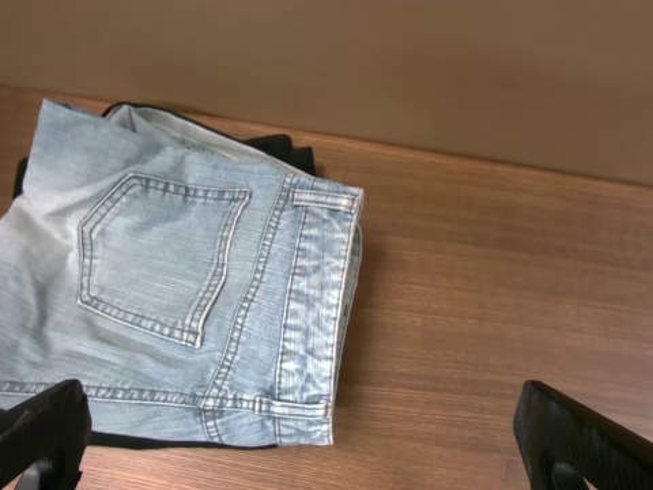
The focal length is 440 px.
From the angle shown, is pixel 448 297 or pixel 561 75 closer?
pixel 561 75

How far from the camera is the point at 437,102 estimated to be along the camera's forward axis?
1.316 ft

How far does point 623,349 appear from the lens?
1.327ft

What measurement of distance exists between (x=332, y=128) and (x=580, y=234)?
0.27 metres

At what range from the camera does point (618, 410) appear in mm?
384

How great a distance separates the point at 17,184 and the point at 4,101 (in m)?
0.12

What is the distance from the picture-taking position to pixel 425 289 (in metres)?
0.41

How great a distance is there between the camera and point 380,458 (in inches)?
14.06

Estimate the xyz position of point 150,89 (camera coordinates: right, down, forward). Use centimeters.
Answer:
(-18.2, -16.1, 44.6)

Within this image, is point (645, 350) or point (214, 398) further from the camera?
point (645, 350)

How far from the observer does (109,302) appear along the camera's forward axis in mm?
332

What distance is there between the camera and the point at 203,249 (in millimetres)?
348

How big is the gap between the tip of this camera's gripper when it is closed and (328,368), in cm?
20.9

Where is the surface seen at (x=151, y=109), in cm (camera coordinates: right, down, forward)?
(-16.7, -12.9, 41.1)

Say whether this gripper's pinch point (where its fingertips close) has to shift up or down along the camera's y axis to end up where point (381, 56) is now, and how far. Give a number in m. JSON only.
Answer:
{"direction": "up", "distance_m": 0.186}

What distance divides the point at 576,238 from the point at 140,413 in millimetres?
419

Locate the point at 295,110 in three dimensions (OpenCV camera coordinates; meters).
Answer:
(-0.032, -0.135, 0.445)

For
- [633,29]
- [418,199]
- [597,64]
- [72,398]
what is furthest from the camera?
[418,199]

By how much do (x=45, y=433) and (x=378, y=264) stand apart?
35.8 centimetres

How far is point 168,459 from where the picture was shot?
345 mm

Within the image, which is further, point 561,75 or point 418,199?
point 418,199

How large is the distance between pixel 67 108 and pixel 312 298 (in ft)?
0.78

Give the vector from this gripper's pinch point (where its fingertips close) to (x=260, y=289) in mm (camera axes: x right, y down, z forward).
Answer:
(-43, -2, 224)

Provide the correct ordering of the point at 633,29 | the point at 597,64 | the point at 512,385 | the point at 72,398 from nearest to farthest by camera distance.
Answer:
1. the point at 72,398
2. the point at 633,29
3. the point at 597,64
4. the point at 512,385

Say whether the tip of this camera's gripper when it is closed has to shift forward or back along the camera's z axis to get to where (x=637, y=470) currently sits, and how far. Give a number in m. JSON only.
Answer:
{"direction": "back", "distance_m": 0.031}

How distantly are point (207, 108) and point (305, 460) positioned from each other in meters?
0.35

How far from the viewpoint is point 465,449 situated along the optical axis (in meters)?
0.36
